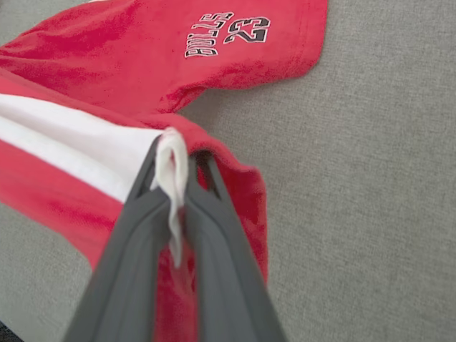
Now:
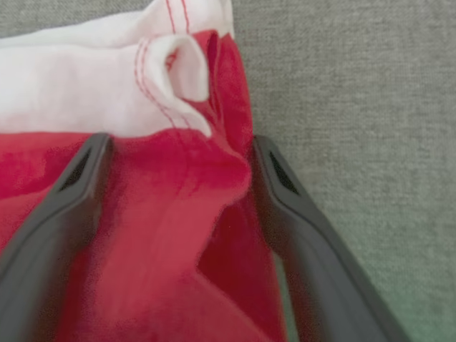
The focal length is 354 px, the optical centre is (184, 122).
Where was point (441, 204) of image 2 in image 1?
[390, 18]
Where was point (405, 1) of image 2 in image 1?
out of view
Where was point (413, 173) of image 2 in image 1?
[383, 10]
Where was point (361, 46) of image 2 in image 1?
out of view
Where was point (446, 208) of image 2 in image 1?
[392, 20]
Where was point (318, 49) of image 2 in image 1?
out of view
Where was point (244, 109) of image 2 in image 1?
out of view
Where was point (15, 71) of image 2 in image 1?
out of view
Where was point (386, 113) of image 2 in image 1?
out of view
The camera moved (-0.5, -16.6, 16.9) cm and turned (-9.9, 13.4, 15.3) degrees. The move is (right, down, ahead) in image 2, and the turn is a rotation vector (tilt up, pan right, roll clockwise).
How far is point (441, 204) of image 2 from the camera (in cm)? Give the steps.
In image 1: (390, 18)
Lens distortion: small
With the camera's turn undone = (390, 18) rotated by (9.9, -13.4, -15.3) degrees = (262, -79)
Shift in y = -79 - 204 = -283 px
Pixels from centre = -79 - 122 = -201 px
Depth = (focal length · move down - pixels from centre · move ahead) / shift = (354 · (-16.6) - (-201) · 16.9) / (-283) = (-5876.4 - (-3396.9)) / (-283) = -2479.5 / (-283) = 8.8 cm
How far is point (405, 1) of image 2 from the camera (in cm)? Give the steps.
In image 1: out of view, so can't triangulate
Depth ≈ 9.6 cm
